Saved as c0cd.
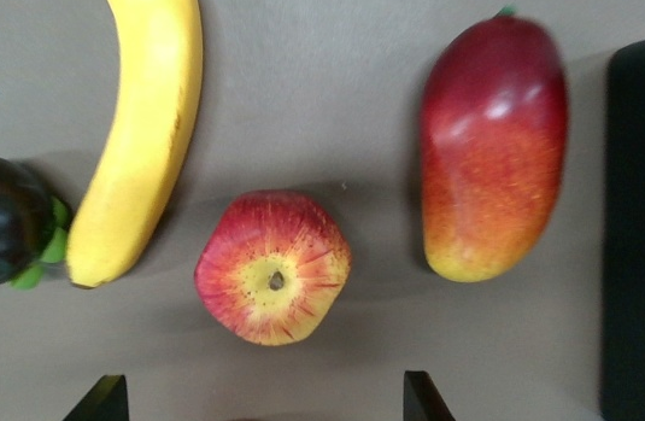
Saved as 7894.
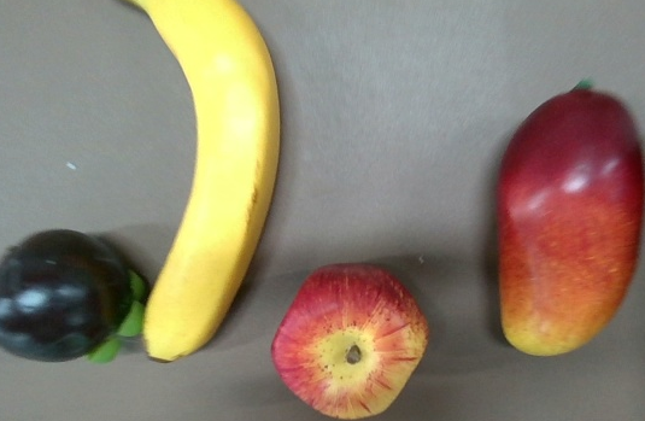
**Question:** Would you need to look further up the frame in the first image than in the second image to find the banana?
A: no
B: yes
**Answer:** B: yes

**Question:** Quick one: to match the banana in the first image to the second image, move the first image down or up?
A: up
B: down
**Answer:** B: down

